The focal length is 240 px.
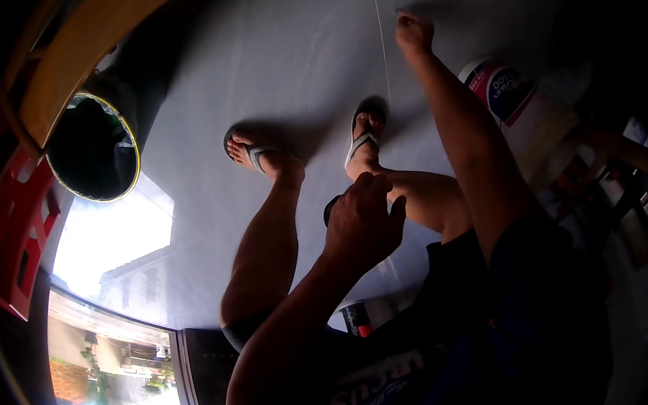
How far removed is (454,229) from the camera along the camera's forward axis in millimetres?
378

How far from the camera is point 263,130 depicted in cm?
60.2

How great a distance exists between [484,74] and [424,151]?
365mm

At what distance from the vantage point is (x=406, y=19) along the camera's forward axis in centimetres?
33.4

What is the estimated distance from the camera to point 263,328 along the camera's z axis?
0.260m

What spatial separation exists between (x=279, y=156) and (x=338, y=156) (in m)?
0.226

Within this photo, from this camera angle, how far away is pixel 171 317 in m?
1.922

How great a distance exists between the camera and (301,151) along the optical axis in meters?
0.674

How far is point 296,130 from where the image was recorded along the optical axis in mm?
616

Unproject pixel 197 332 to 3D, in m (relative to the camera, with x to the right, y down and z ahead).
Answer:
(-1.175, 1.174, 1.682)

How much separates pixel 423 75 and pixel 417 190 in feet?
0.792

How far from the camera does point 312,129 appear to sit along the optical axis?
0.628 metres

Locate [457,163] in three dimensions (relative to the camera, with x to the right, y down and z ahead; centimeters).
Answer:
(19.0, -5.6, 29.5)

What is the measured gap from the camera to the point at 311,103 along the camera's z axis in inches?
21.88

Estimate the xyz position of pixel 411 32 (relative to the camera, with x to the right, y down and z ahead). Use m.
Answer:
(0.160, -0.323, 0.336)

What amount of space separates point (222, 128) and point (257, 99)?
0.117 m

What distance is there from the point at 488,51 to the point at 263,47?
650mm
